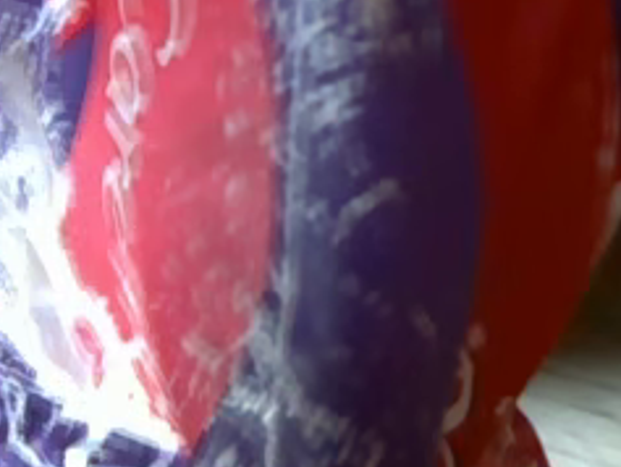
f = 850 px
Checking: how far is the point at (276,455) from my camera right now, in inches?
That's 2.5 in.
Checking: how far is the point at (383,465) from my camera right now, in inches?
That's 2.5 in.
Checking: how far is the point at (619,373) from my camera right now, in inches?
That's 5.5 in.
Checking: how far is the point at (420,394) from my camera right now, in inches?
That's 2.4 in.
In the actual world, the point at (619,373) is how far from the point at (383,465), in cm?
Looks like 8.9 cm.
